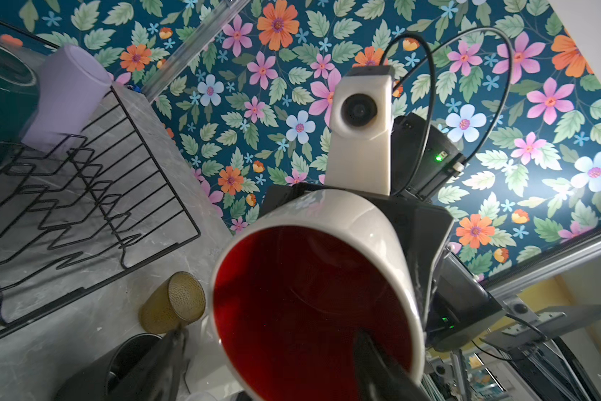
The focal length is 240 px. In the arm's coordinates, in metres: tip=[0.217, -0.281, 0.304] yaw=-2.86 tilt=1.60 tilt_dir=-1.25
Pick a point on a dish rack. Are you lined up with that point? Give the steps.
Dish rack: pixel (45, 200)
Spot straight below the gripper: (227, 368)
Error right in the picture ≈ -0.153 m
Error up in the picture ≈ 0.233 m
Picture right, in the arm's axes = (cos(yaw), sin(yaw)) = (cos(-2.86), sin(-2.86)) = (-0.961, -0.278)
Picture up, in the arm's axes = (-sin(yaw), cos(yaw)) = (0.278, -0.961)
Move = error right × picture right + error up × picture up = -0.153 × (-0.961, -0.278) + 0.233 × (0.278, -0.961) = (0.212, -0.181) m
Goal = tip + move = (0.217, -0.281) + (0.212, -0.181) = (0.429, -0.462) m
Distance to move = √(0.212² + (-0.181)²) = 0.279 m
Lined up (within 0.02 m)? 0.279 ≥ 0.02, so no
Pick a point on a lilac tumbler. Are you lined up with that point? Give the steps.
Lilac tumbler: pixel (74, 78)
Spot straight below the gripper: (227, 368)
Error right in the picture ≈ -0.231 m
Error up in the picture ≈ 0.279 m
Picture right, in the arm's axes = (cos(yaw), sin(yaw)) = (cos(-2.86), sin(-2.86)) = (-0.961, -0.278)
Picture up, in the arm's axes = (-sin(yaw), cos(yaw)) = (0.278, -0.961)
Move = error right × picture right + error up × picture up = -0.231 × (-0.961, -0.278) + 0.279 × (0.278, -0.961) = (0.300, -0.204) m
Goal = tip + move = (0.217, -0.281) + (0.300, -0.204) = (0.517, -0.485) m
Distance to move = √(0.300² + (-0.204)²) = 0.363 m
Lined up (within 0.02 m)? 0.363 ≥ 0.02, so no
